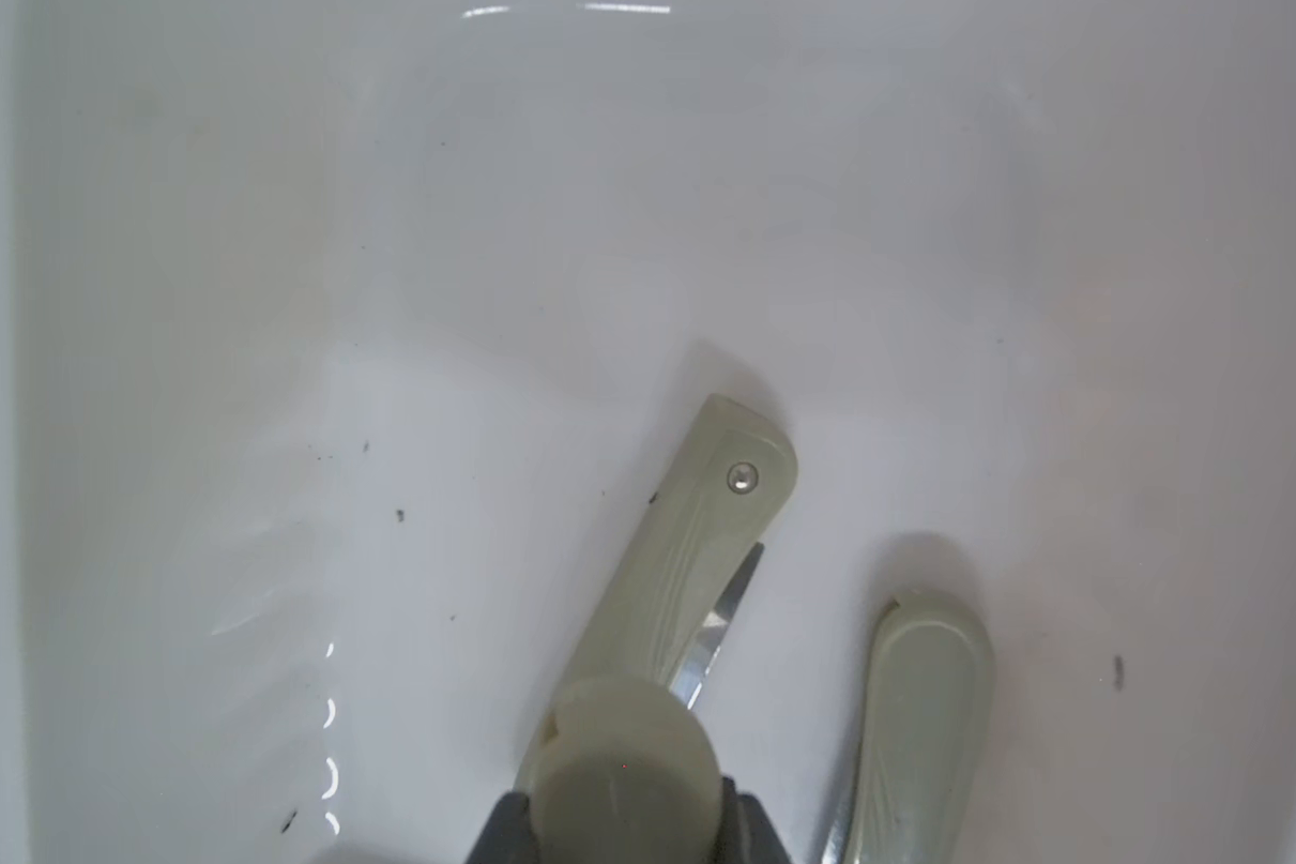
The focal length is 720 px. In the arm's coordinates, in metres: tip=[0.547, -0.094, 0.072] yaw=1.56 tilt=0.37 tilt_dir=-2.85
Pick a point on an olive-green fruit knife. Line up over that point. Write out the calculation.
Olive-green fruit knife: pixel (621, 798)
Going straight down, the gripper lands at: (641, 819)
Offset right in the image ≈ -0.001 m
Offset up in the image ≈ 0.011 m
Image right, in the arm's axes = (cos(yaw), sin(yaw)) = (cos(1.56), sin(1.56)) = (0.011, 1.000)
Image up, in the arm's axes = (-sin(yaw), cos(yaw)) = (-1.000, 0.011)
Move = offset right × image right + offset up × image up = -0.001 × (0.011, 1.000) + 0.011 × (-1.000, 0.011) = (-0.011, -0.001) m
Target = tip + move = (0.547, -0.094) + (-0.011, -0.001) = (0.536, -0.095) m
Length of the move = √((-0.011)² + (-0.001)²) = 0.011 m
Lined up before moving (within 0.02 m)? 0.011 < 0.02, so yes
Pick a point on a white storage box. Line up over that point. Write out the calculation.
White storage box: pixel (3, 409)
Going straight down, the gripper lands at: (641, 819)
Offset right in the image ≈ -0.081 m
Offset up in the image ≈ 0.051 m
Image right, in the arm's axes = (cos(yaw), sin(yaw)) = (cos(1.56), sin(1.56)) = (0.011, 1.000)
Image up, in the arm's axes = (-sin(yaw), cos(yaw)) = (-1.000, 0.011)
Move = offset right × image right + offset up × image up = -0.081 × (0.011, 1.000) + 0.051 × (-1.000, 0.011) = (-0.052, -0.080) m
Target = tip + move = (0.547, -0.094) + (-0.052, -0.080) = (0.495, -0.174) m
Length of the move = √((-0.052)² + (-0.080)²) = 0.095 m
Lined up before moving (within 0.02 m)? 0.095 ≥ 0.02, so no
